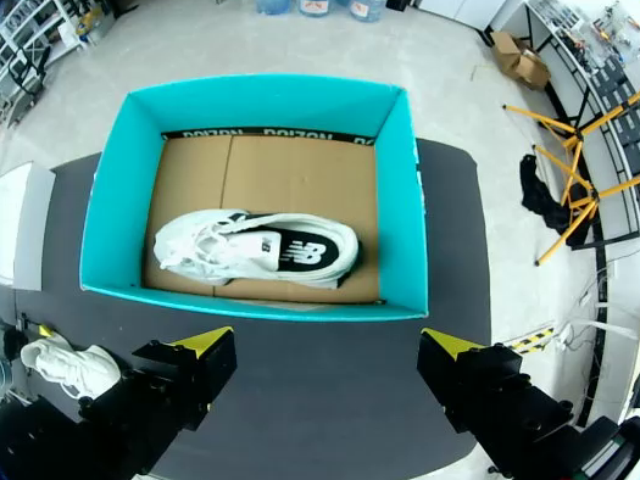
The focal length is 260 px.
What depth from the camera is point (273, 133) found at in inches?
16.08

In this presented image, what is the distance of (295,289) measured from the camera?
375 millimetres

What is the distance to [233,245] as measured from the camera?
0.980ft

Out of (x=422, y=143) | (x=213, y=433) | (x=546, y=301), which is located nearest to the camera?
(x=213, y=433)

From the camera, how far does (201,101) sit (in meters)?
0.311

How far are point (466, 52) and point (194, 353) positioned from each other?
265.7 cm

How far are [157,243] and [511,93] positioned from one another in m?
2.657

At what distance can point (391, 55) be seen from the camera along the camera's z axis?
4.785ft

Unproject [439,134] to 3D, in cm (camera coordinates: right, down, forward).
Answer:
(72.1, -64.6, 136.0)

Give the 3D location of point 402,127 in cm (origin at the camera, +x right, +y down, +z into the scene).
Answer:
(10.5, -14.5, 29.7)

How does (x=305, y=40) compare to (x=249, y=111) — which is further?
(x=305, y=40)

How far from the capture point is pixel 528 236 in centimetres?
129.9

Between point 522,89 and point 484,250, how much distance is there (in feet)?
8.271

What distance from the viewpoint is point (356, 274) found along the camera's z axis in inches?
15.21

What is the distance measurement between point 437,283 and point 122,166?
532 mm

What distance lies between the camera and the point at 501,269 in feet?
4.067

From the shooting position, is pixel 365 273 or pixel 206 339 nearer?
pixel 206 339

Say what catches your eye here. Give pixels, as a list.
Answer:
- teal shoebox [100, 211]
